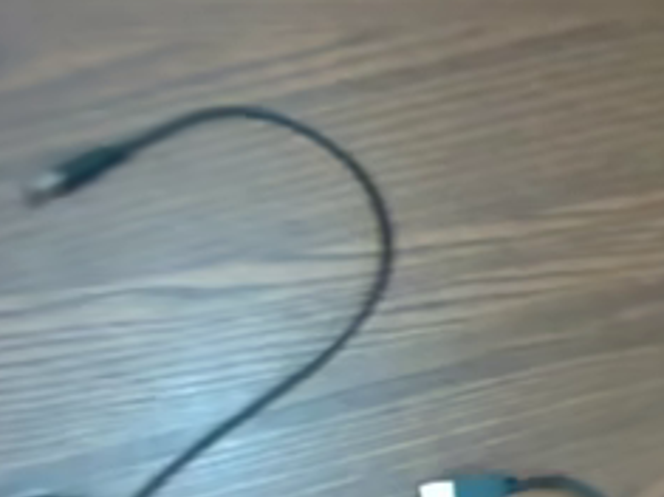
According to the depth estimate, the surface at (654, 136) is 56.1cm from the camera.
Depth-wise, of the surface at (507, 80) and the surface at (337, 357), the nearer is the surface at (337, 357).
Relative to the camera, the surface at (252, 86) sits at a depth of 49.7cm.
